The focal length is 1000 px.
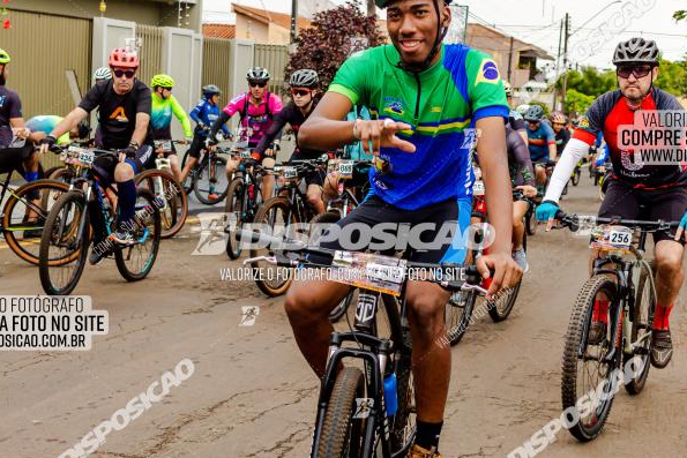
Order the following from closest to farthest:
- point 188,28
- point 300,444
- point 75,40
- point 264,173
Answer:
point 300,444 < point 264,173 < point 75,40 < point 188,28

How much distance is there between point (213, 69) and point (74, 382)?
22923mm

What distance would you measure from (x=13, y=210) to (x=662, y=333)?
618 cm

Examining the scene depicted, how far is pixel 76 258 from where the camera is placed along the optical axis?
885 cm

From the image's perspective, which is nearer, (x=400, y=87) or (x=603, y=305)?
(x=400, y=87)

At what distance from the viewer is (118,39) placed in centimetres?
2385

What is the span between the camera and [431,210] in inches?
169

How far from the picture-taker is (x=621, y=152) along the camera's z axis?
668 cm

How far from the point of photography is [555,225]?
620 centimetres

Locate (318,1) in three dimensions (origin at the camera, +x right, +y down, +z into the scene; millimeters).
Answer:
(-878, -7889, 34997)

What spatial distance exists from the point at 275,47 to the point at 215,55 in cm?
197

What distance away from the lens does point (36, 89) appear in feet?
70.5

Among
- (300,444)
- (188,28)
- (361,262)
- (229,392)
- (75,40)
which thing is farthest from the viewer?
(188,28)

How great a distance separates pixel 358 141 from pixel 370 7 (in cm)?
2335

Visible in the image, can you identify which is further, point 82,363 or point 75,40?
point 75,40

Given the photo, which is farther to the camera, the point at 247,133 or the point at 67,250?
the point at 247,133

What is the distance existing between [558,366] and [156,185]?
5720mm

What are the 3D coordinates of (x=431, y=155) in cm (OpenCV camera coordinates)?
(37, -31, 426)

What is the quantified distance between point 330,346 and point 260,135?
887 centimetres

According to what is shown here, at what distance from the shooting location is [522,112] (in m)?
15.3

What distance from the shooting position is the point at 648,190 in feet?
22.4

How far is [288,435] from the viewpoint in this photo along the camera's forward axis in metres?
5.59

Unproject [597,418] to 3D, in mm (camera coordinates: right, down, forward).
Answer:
(1513, 1128, 5916)
